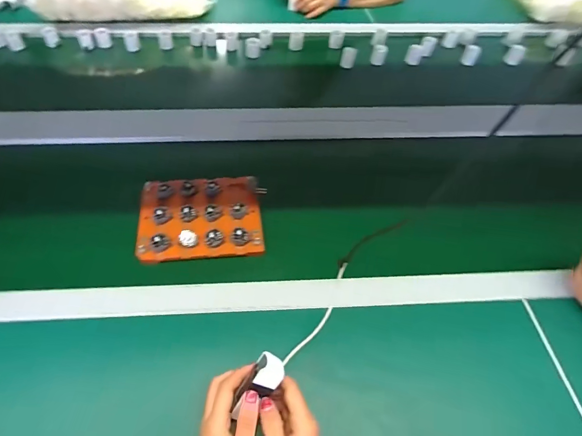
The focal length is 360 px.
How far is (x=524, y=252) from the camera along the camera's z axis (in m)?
0.946

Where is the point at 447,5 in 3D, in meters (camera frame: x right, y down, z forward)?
(0.594, -0.830, 1.423)

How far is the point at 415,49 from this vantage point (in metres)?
0.864

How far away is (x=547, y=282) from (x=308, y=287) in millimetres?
336

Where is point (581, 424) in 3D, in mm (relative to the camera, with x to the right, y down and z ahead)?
(335, 240, 478)

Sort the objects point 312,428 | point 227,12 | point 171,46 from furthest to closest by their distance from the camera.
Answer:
point 227,12 > point 171,46 > point 312,428

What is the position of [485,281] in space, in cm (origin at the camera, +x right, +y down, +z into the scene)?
(28.0, 9.1, 57.1)

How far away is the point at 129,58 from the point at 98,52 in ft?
0.254

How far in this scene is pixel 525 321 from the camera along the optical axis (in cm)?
53.9

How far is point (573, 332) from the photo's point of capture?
0.517 meters

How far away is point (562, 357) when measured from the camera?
0.511 metres

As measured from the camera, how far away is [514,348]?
1.749 ft

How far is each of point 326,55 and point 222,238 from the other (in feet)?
1.987

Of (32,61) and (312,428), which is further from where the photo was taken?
(32,61)

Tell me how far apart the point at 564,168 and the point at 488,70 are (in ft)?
0.981

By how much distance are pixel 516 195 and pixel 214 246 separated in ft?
2.577

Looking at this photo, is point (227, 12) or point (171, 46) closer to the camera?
point (171, 46)

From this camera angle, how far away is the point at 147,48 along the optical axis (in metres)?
0.831

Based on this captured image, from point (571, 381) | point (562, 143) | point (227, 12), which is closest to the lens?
point (571, 381)

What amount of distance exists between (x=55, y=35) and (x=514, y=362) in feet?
3.590

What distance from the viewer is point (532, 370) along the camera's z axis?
0.518m

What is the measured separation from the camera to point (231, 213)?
0.559 m

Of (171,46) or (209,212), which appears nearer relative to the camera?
(209,212)
